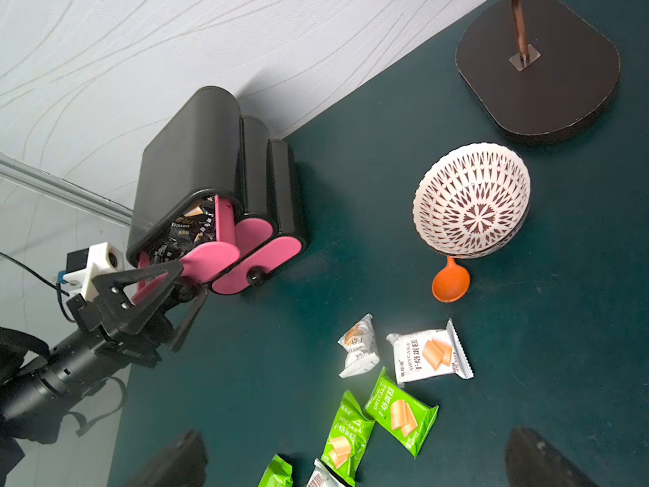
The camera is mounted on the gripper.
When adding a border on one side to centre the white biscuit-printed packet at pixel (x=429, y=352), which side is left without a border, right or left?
left
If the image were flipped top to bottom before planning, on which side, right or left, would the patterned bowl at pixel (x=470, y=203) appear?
right
